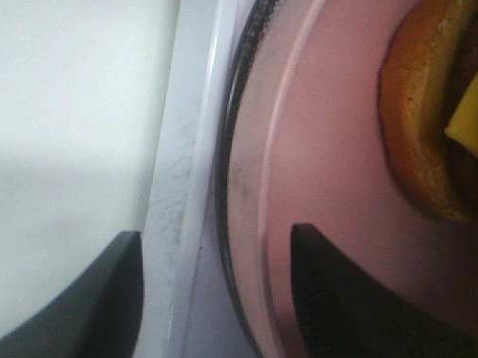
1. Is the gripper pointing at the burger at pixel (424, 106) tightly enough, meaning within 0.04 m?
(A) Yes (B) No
(B) No
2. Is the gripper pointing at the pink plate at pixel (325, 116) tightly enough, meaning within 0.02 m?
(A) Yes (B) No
(B) No
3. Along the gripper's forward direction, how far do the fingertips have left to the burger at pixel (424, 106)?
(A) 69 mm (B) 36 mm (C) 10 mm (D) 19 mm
(A) 69 mm
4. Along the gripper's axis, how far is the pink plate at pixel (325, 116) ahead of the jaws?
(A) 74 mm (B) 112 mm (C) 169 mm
(A) 74 mm
